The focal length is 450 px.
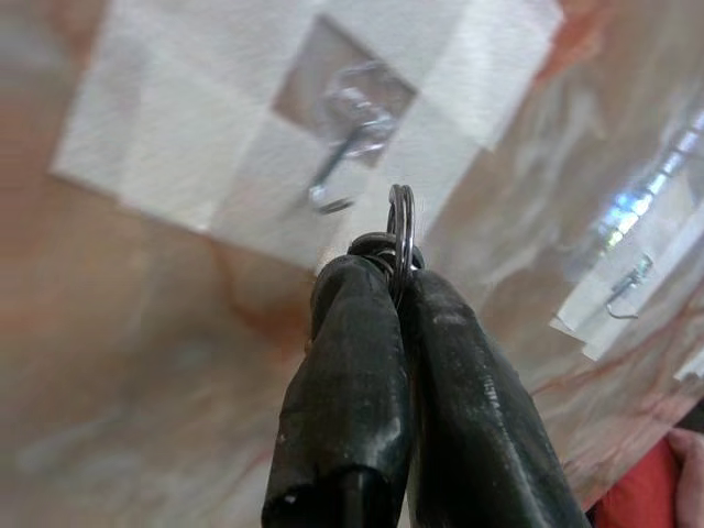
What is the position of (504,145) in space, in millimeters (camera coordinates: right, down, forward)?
(51, -37, 144)

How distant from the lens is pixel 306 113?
0.109 metres

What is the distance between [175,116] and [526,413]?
88 mm

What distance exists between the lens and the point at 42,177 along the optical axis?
9.0 centimetres

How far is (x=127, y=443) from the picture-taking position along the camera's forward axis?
134 millimetres

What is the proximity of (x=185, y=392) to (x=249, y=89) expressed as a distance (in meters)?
0.091

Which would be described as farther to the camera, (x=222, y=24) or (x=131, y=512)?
(x=131, y=512)

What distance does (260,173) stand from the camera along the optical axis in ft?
0.363

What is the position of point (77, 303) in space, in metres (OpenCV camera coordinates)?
(-0.065, 0.011, 0.106)

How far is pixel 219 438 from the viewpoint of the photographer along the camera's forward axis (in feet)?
0.495

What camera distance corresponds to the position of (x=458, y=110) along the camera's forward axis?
129 millimetres

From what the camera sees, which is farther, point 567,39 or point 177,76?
point 567,39

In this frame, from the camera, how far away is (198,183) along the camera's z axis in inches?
4.13

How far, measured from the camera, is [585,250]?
201mm

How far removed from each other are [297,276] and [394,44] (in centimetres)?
6.8

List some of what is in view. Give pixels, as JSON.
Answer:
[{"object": "metal key ring", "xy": [400, 226]}, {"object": "small clear hook", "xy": [321, 195]}]

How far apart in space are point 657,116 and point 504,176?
78 millimetres

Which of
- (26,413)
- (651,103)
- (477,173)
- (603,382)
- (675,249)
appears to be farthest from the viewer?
(603,382)
